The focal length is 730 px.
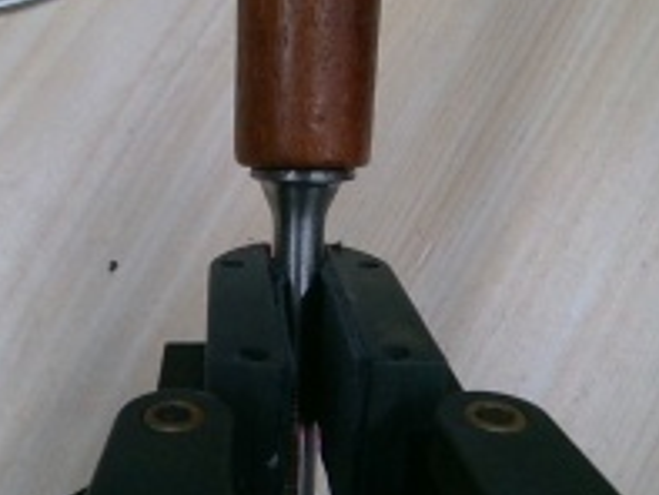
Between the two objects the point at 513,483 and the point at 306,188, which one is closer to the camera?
the point at 513,483

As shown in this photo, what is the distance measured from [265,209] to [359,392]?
103mm

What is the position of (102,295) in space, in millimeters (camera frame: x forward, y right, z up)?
(166, -54, -11)

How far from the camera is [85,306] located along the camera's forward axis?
165 millimetres

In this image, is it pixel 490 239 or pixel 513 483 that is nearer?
pixel 513 483

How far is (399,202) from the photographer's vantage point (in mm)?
183

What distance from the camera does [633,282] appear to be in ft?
0.610

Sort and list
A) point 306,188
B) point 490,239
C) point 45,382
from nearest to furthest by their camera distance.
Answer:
point 306,188
point 45,382
point 490,239

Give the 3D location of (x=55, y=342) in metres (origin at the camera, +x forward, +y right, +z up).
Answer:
(0.162, -0.064, -0.022)

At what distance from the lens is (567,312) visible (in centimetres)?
18.1

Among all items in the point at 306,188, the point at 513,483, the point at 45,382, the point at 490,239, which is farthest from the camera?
the point at 490,239

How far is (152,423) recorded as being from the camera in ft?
0.233

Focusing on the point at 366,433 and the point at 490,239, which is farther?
the point at 490,239

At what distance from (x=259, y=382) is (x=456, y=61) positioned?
5.42 inches

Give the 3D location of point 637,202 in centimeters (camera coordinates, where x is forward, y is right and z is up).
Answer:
(19.2, 7.6, 1.1)

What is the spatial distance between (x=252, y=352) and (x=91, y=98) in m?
0.121

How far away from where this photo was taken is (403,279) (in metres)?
0.178

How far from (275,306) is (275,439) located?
0.74 inches

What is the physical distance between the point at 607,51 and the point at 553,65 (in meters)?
0.015

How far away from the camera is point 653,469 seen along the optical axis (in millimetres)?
174

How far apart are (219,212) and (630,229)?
10.2cm

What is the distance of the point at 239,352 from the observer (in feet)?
0.264

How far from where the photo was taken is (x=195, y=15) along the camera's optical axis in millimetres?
189
